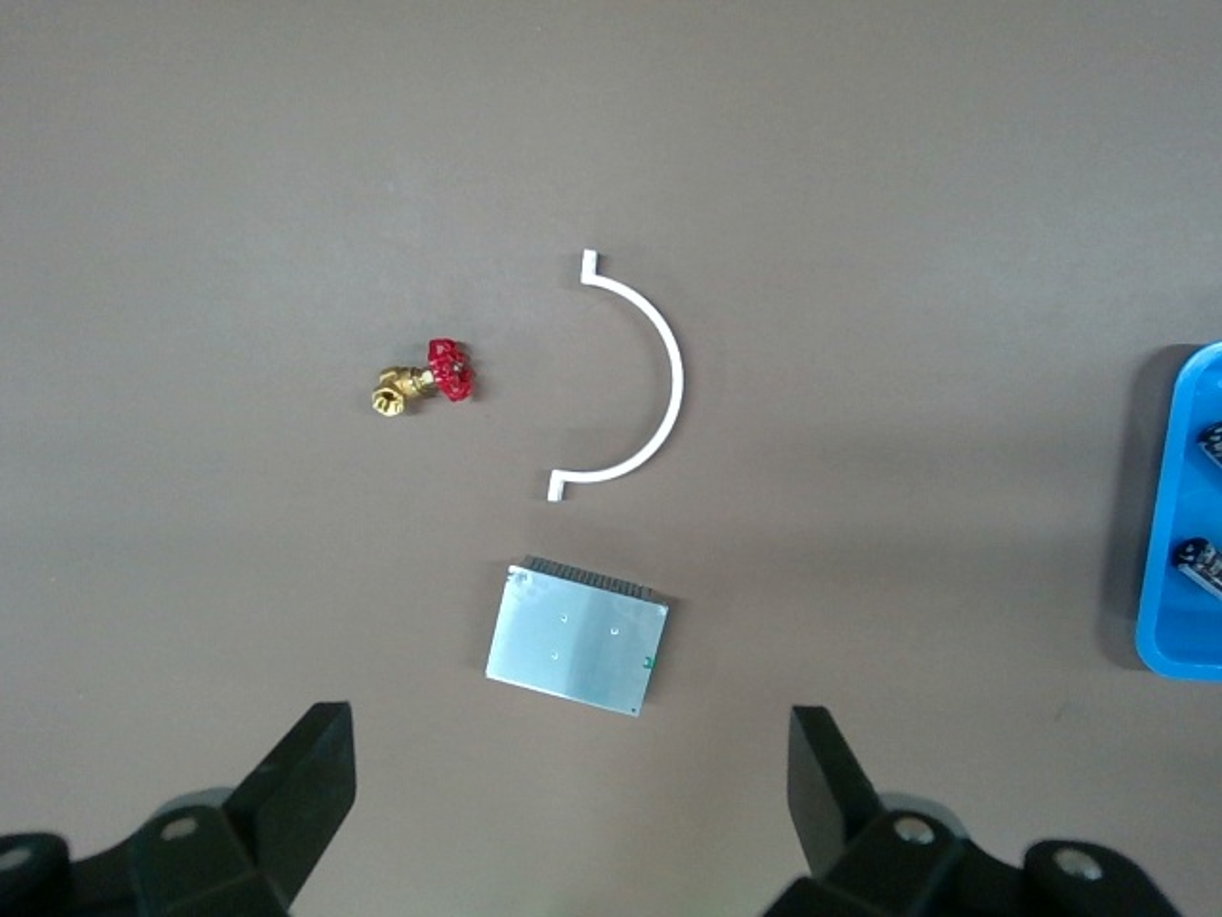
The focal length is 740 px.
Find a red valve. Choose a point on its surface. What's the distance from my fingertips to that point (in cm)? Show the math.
Where the fingertips would meet: pixel (570, 746), depth ≈ 16.4 cm
Red valve: pixel (447, 358), depth ≈ 56.2 cm
Forward = object depth − fingertip depth = 56.2 − 16.4 = 39.8 cm
Right of the fingertips ≈ -11.8 cm
Down from the fingertips ≈ -14.5 cm
Straight-line distance = √(forward² + right² + down²) = √(39.8² + (-11.8)² + (-14.5)²) = 44.0 cm
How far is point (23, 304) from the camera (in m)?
0.617
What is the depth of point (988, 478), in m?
0.592
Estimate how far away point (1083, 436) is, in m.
0.582
